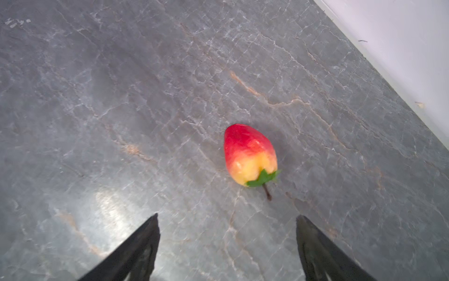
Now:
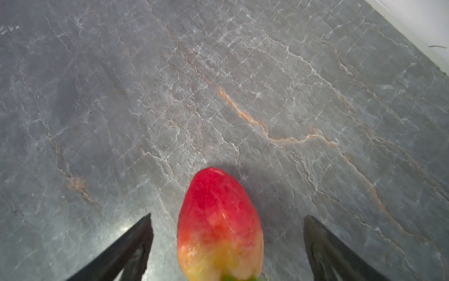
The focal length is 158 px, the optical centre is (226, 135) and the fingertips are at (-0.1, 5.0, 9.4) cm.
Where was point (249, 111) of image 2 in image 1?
[253, 87]
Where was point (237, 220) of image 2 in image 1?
[264, 143]
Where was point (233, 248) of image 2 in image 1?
[264, 155]
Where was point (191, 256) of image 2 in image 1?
[241, 164]
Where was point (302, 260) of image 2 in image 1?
[294, 172]
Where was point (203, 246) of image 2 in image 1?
[248, 157]
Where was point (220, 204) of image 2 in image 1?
[252, 137]
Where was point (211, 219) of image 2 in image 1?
[249, 144]
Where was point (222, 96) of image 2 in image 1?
[233, 77]
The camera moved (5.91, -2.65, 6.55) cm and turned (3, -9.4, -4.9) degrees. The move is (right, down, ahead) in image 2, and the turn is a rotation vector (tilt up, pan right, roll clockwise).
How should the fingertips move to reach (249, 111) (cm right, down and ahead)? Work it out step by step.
In image 1: (253, 87)
Lens distortion: small
With the camera's turn undone = (253, 87) rotated by (-3, 9.4, 4.9) degrees = (284, 98)
Parallax in x = 284 - 249 = 35 px
Pixels from centre = 284 - 226 = 58 px
Depth = (focal length × move right - pixels from centre × move ahead) / parallax = (158 × 5.91 - 58 × 6.55) / 35 = (933.78 - 379.9) / 35 = 553.88 / 35 = 15.8 cm
Right of the camera ≈ 2.3 cm
Down from the camera ≈ -2.2 cm
Offset = (right, down, depth) - fingertips = (2.3, -2.2, 15.8) - (-0.1, 5.0, 9.4) = (2.4, -7.2, 6.4) cm
Would the fingertips close on that exact spot? no
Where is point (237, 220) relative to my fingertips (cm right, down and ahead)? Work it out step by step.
In image 1: (264, 143)
Lens distortion: small
With the camera's turn undone = (264, 143) rotated by (-3, 9.4, 4.9) degrees = (292, 157)
Parallax in y = 157 - 220 = -63 px
Pixels from centre = 157 - 135 = 22 px
Depth = (focal length × move down - pixels from centre × move ahead) / parallax = (158 × (-2.65) - 22 × 6.55) / (-63) = (-418.7 - 144.1) / (-63) = -562.8 / (-63) = 8.9 cm
Right of the camera ≈ 0.6 cm
Down from the camera ≈ 4.5 cm
Offset = (right, down, depth) - fingertips = (0.6, 4.5, 8.9) - (-0.1, 5.0, 9.4) = (0.7, -0.5, -0.5) cm
Would the fingertips close on that exact spot? yes
